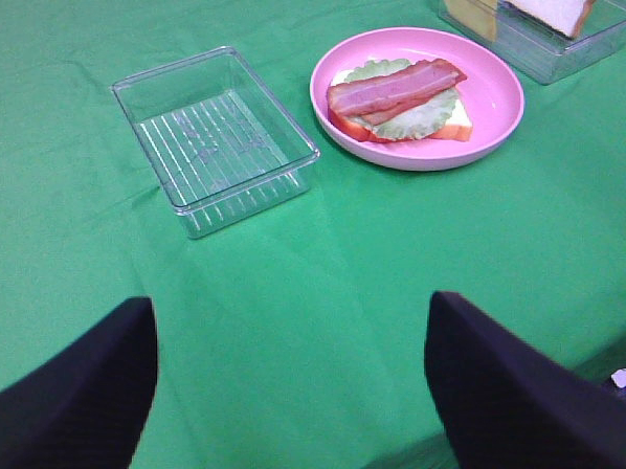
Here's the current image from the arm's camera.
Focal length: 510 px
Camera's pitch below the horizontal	54°
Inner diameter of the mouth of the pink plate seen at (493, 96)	20.0 cm
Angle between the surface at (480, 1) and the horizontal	79°
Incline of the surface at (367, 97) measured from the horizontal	12°
